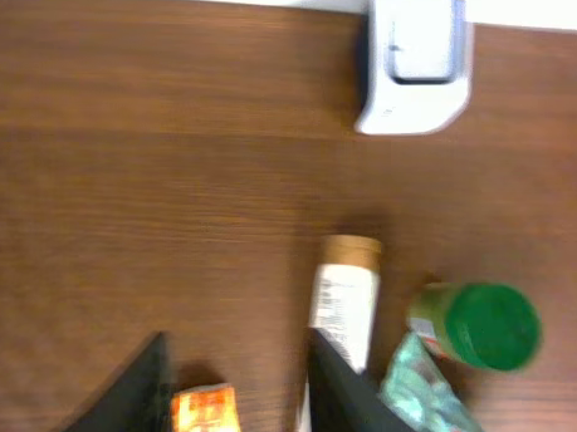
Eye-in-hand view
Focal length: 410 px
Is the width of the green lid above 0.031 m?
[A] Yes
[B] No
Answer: A
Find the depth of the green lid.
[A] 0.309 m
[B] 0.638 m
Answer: A
